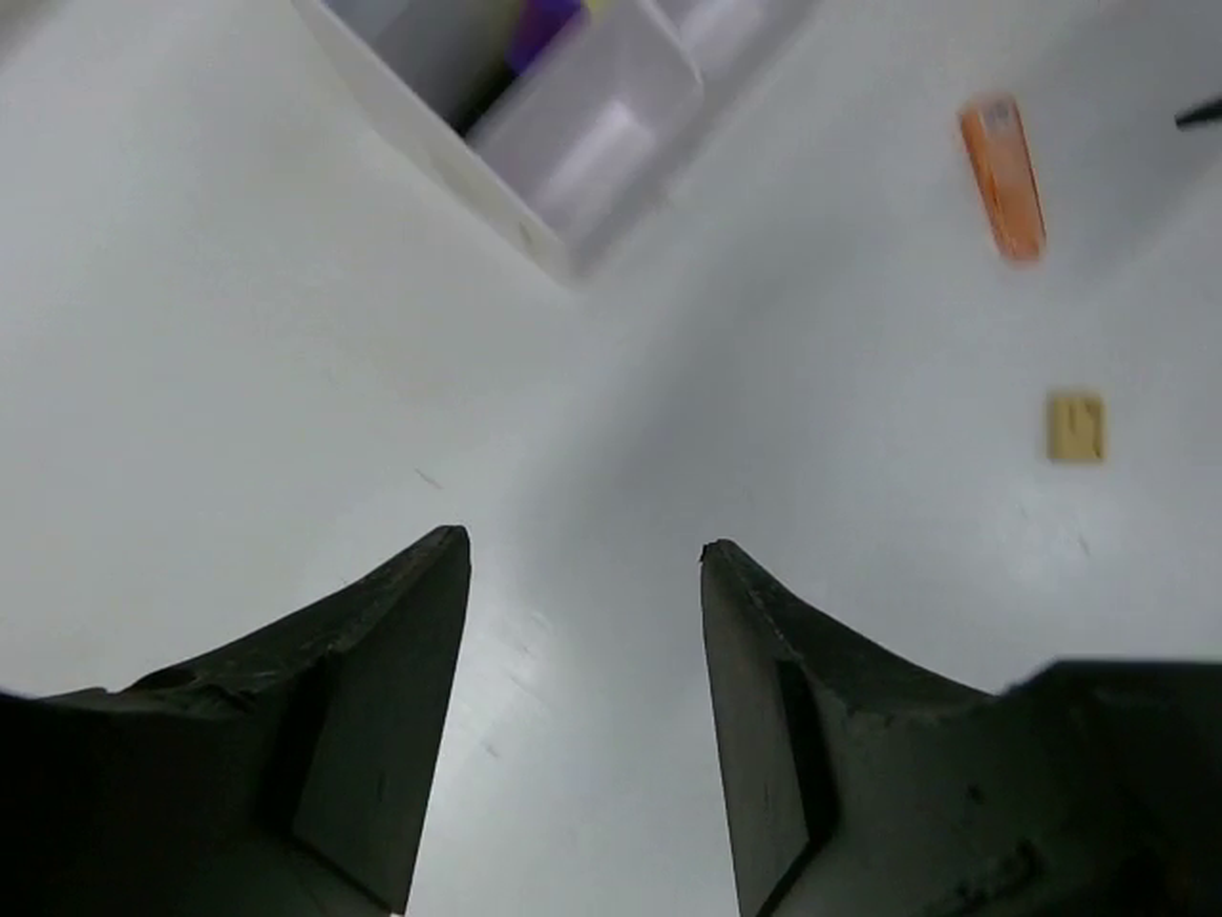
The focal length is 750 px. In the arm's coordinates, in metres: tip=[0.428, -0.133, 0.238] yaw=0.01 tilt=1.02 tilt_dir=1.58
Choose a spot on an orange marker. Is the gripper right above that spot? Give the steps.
Orange marker: pixel (990, 123)
Where the gripper would land: (602, 561)
Offset right in the image ≈ 0.198 m
Offset up in the image ≈ 0.226 m
Image right, in the arm's axes = (cos(yaw), sin(yaw)) = (cos(0.01), sin(0.01)) = (1.000, 0.010)
Image up, in the arm's axes = (-sin(yaw), cos(yaw)) = (-0.010, 1.000)
Move = offset right × image right + offset up × image up = 0.198 × (1.000, 0.010) + 0.226 × (-0.010, 1.000) = (0.196, 0.228) m
Target = tip + move = (0.428, -0.133) + (0.196, 0.228) = (0.624, 0.095) m
Distance to move = √(0.196² + 0.228²) = 0.301 m
Lined up (within 0.02 m)? 0.301 ≥ 0.02, so no
